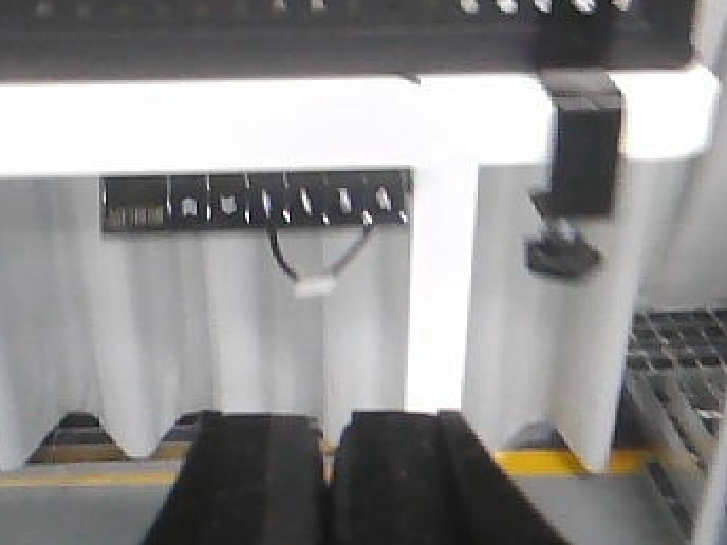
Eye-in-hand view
* **measured depth of the spot at pixel (x=584, y=191) (cm):** 45.5
* **distant one of the spot at pixel (x=313, y=497), the spot at pixel (x=1, y=368):** spot at pixel (x=1, y=368)
* **the spot at pixel (x=506, y=72) distance from lens (cm):** 46.4
* **range to the spot at pixel (x=244, y=15) (cm):** 44.5
